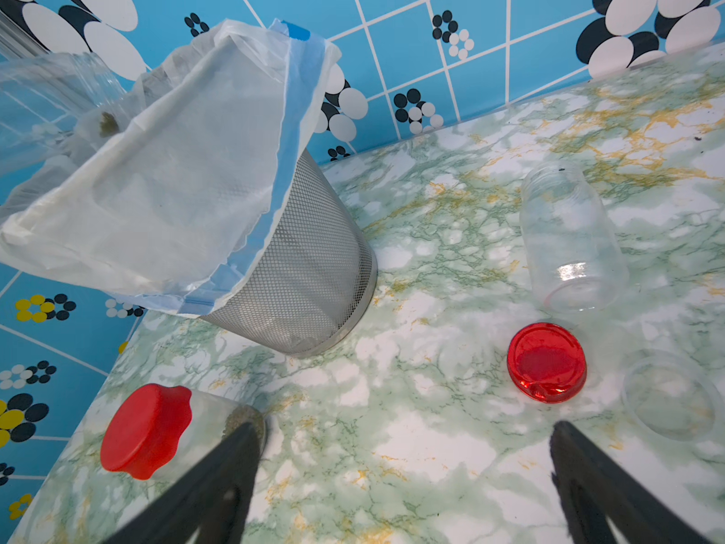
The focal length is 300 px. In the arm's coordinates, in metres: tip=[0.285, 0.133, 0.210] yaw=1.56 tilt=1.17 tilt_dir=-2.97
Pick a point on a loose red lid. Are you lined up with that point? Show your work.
Loose red lid: pixel (546, 362)
Going straight down, the gripper lands at: (497, 491)
Error right in the picture ≈ 0.060 m
Error up in the picture ≈ 0.085 m
Picture right, in the arm's axes = (cos(yaw), sin(yaw)) = (cos(1.56), sin(1.56)) = (0.011, 1.000)
Picture up, in the arm's axes = (-sin(yaw), cos(yaw)) = (-1.000, 0.011)
Move = error right × picture right + error up × picture up = 0.060 × (0.011, 1.000) + 0.085 × (-1.000, 0.011) = (-0.084, 0.061) m
New position = tip + move = (0.285, 0.133) + (-0.084, 0.061) = (0.201, 0.194) m
Length of the move = √((-0.084)² + 0.061²) = 0.104 m
Lined up (within 0.02 m)? 0.104 ≥ 0.02, so no
